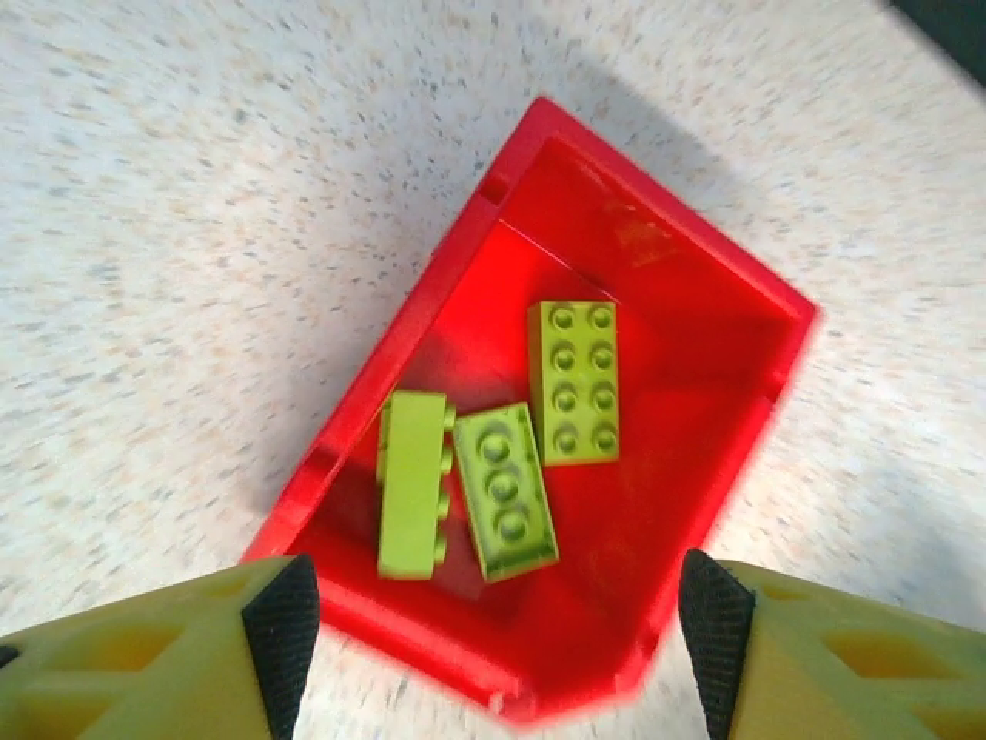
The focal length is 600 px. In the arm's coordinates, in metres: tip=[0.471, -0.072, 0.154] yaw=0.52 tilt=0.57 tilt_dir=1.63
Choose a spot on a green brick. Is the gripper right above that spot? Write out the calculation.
Green brick: at (416, 420)
Where the gripper would land: (408, 480)
Gap right in the picture ≈ 0.002 m
Gap up in the picture ≈ 0.020 m
Picture right, in the arm's axes = (cos(yaw), sin(yaw)) = (cos(0.52), sin(0.52)) = (0.868, 0.497)
Picture up, in the arm's axes = (-sin(yaw), cos(yaw)) = (-0.497, 0.868)
Move = gap right × picture right + gap up × picture up = 0.002 × (0.868, 0.497) + 0.020 × (-0.497, 0.868) = (-0.008, 0.018) m
Goal = tip + move = (0.471, -0.072) + (-0.008, 0.018) = (0.463, -0.054) m
Length of the move = √((-0.008)² + 0.018²) = 0.01970 m
Lined up (within 0.02 m)? 0.01970 < 0.02, so yes
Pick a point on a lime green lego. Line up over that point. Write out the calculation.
Lime green lego: at (495, 440)
Where the gripper would land: (408, 480)
Gap right in the picture ≈ 0.036 m
Gap up in the picture ≈ 0.011 m
Picture right, in the arm's axes = (cos(yaw), sin(yaw)) = (cos(0.52), sin(0.52)) = (0.868, 0.497)
Picture up, in the arm's axes = (-sin(yaw), cos(yaw)) = (-0.497, 0.868)
Move = gap right × picture right + gap up × picture up = 0.036 × (0.868, 0.497) + 0.011 × (-0.497, 0.868) = (0.026, 0.027) m
Goal = tip + move = (0.471, -0.072) + (0.026, 0.027) = (0.497, -0.045) m
Length of the move = √(0.026² + 0.027²) = 0.037 m
Already lined up (within 0.02 m)? 0.037 ≥ 0.02, so no
